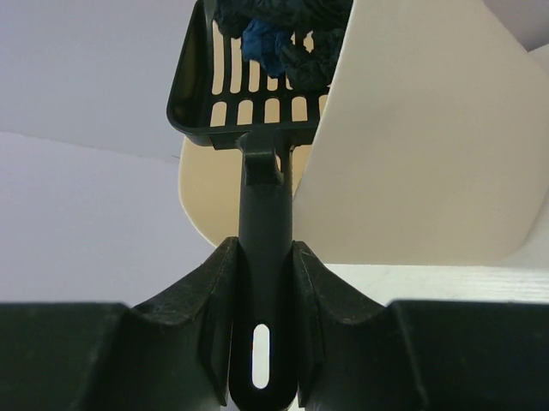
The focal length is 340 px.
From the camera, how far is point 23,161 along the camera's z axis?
56.4cm

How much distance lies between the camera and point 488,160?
211mm

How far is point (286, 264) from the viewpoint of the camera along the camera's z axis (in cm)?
12.7

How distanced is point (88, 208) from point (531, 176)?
63.8 centimetres

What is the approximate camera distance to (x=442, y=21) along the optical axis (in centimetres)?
15.9

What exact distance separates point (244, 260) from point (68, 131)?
58.3 cm

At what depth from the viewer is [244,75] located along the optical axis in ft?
0.668

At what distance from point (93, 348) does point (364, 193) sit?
0.493 feet

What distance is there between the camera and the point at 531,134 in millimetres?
232

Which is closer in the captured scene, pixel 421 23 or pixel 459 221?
pixel 421 23

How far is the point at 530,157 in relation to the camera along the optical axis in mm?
241

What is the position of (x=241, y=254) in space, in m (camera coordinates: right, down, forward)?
(-0.012, 0.019, 0.129)

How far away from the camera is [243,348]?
113 mm

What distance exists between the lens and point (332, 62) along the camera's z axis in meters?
0.188

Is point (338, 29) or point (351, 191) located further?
point (338, 29)

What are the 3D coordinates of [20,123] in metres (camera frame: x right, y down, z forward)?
(-0.412, -0.132, 0.545)

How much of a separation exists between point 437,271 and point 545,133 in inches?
6.73

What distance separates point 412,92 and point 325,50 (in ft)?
0.187

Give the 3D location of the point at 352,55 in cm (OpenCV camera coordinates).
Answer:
(3.3, -6.1, 13.8)

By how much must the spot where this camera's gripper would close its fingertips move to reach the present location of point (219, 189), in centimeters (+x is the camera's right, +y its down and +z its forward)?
(-4.2, -3.1, 13.6)

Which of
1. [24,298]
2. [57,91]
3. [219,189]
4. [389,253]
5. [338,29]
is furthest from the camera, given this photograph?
[24,298]

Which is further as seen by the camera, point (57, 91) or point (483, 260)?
point (57, 91)

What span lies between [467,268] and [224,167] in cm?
25.8

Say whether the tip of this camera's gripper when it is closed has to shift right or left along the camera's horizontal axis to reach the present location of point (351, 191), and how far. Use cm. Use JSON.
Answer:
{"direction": "right", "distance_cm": 4.1}

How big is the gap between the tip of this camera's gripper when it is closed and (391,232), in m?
0.086

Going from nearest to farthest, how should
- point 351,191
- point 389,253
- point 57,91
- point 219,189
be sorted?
point 351,191 → point 389,253 → point 219,189 → point 57,91

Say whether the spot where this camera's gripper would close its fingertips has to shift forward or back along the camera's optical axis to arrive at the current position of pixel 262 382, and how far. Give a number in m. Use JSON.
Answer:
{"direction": "back", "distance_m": 0.041}
